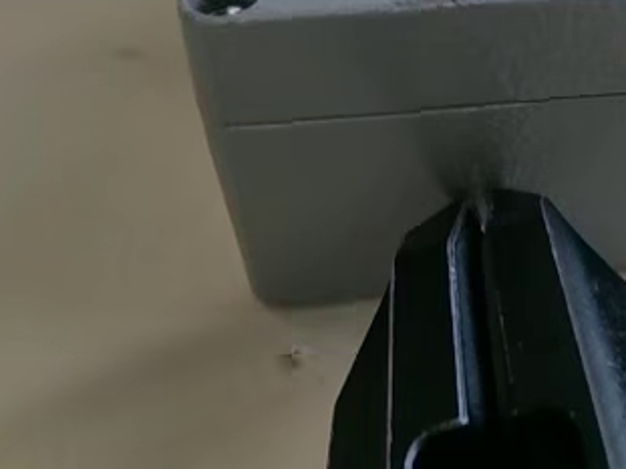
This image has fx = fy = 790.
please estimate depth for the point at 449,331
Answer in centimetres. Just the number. 7.4
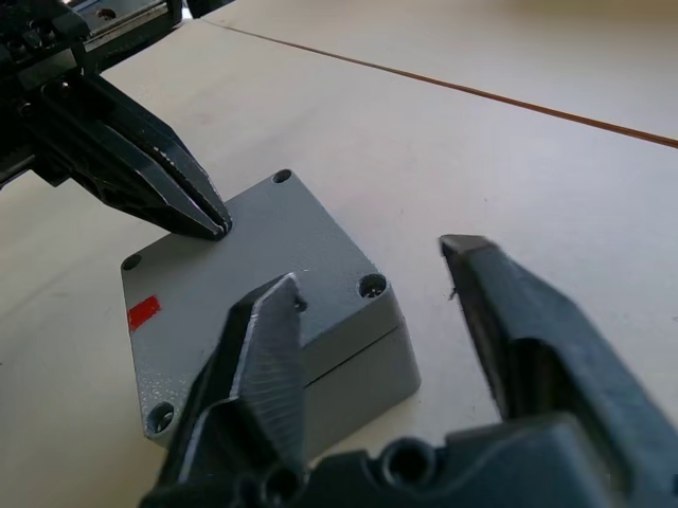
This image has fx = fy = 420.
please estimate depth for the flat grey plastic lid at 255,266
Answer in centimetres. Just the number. 12.9
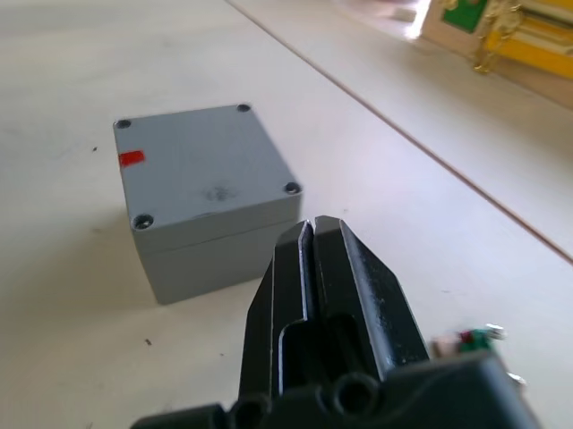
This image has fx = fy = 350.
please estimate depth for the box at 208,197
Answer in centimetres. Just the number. 13.1
